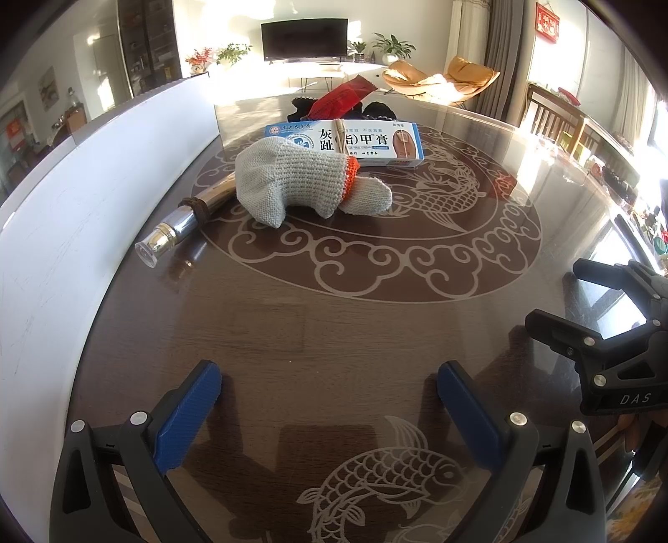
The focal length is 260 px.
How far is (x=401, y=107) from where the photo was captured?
0.37 m

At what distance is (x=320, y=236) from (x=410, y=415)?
0.380 feet

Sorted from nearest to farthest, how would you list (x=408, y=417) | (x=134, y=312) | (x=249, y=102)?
1. (x=408, y=417)
2. (x=134, y=312)
3. (x=249, y=102)

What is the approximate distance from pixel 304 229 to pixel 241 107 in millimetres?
402

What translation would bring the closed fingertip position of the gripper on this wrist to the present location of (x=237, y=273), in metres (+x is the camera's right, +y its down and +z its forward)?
(-0.053, -0.044, 0.014)

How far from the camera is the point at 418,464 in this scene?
85mm

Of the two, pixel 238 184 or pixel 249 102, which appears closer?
pixel 238 184

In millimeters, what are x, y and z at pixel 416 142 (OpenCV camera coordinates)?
(80, -133, 196)

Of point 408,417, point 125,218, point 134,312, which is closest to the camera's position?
point 408,417

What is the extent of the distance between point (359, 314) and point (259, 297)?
0.05 m

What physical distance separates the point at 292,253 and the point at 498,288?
5.20 inches

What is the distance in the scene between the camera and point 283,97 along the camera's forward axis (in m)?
0.41

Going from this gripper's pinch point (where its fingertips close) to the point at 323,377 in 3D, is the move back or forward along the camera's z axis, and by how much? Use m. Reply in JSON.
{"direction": "back", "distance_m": 0.020}

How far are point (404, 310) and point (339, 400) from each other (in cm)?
5.7

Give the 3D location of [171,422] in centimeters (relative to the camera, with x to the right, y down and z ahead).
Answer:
(-5.1, 4.3, 6.3)

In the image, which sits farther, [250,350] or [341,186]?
[341,186]

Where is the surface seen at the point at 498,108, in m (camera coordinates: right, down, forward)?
(1.541, -1.620, 1.491)

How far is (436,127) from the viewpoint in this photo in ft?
1.01

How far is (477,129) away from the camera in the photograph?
0.34m

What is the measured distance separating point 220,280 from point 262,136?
0.723 feet

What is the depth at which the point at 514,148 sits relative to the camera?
310mm

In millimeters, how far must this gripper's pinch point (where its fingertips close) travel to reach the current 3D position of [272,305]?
38

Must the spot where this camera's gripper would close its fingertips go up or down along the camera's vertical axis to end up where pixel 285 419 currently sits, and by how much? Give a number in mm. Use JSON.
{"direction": "down", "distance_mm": 22}

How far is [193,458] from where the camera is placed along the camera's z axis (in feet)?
0.28

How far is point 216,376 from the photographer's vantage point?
101 millimetres

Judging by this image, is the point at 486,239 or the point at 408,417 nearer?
the point at 408,417

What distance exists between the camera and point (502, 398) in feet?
0.32
